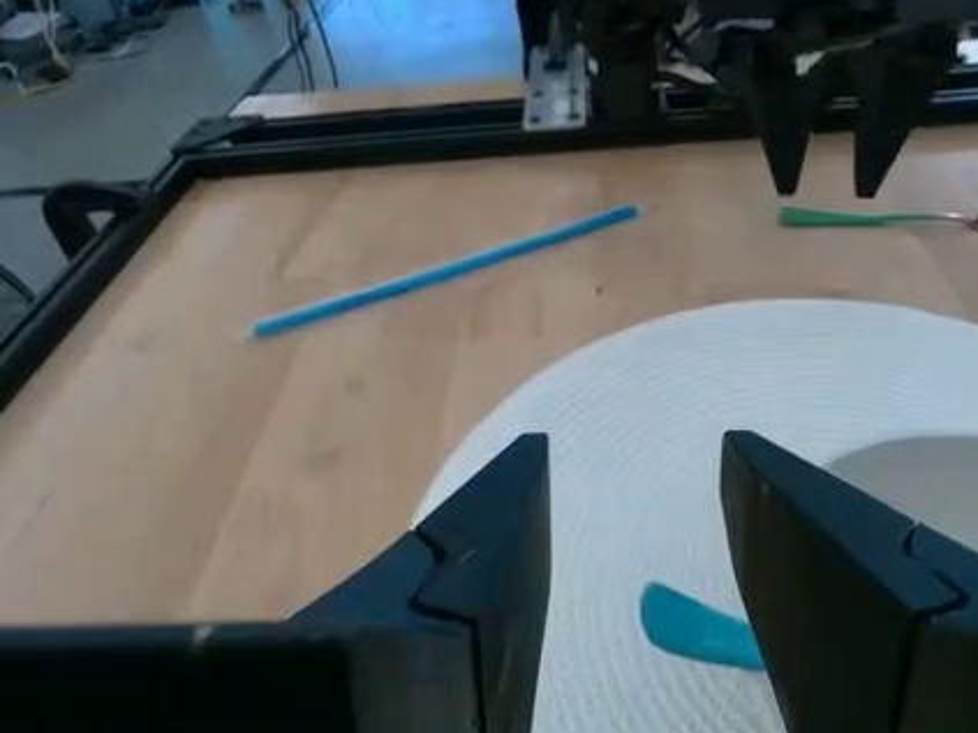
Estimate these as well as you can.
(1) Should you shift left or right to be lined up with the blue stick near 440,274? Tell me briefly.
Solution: Left, no doubt.
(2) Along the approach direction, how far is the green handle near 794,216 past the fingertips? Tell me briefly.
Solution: The green handle near 794,216: 395 millimeters.
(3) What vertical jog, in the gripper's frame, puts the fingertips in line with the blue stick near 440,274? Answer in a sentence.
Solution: Move the gripper 75 millimeters down.
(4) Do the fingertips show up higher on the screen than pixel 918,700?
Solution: Yes.
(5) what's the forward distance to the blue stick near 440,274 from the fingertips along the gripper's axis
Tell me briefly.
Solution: The blue stick near 440,274: 361 millimeters.
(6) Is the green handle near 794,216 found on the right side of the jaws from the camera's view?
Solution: Yes
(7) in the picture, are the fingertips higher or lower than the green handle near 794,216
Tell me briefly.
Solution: In the picture, the fingertips appear lower than the green handle near 794,216.
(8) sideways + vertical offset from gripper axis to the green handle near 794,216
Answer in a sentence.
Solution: Shift 142 millimeters right and 45 millimeters down.
